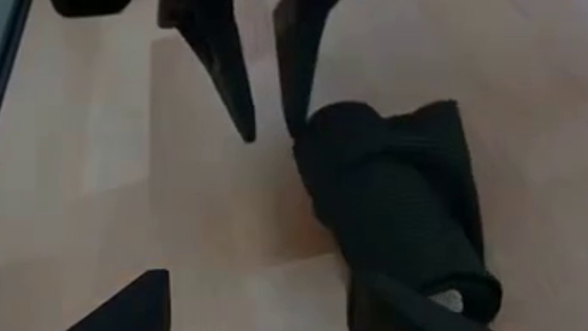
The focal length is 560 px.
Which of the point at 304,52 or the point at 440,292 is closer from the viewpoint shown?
the point at 440,292

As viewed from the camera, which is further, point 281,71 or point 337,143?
point 281,71

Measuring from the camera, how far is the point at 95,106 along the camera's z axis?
357mm

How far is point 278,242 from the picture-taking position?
0.253m

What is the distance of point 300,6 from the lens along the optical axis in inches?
9.80

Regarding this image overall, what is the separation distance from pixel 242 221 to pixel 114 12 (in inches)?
4.83

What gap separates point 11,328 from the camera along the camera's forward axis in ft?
0.806

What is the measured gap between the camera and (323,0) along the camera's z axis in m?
0.248

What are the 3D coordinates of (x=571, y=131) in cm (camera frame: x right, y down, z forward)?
(11.9, -1.4, 26.6)

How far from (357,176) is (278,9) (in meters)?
0.095

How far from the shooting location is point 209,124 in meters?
0.318

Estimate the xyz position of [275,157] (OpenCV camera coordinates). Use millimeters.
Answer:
(-11, -4, 290)

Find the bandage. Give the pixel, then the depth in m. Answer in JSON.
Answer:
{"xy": [399, 204], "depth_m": 0.212}

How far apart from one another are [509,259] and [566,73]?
0.111 metres

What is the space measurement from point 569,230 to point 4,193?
29.1cm

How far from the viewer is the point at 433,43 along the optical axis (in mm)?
327

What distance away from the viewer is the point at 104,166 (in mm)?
313

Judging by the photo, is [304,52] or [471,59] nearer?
[304,52]
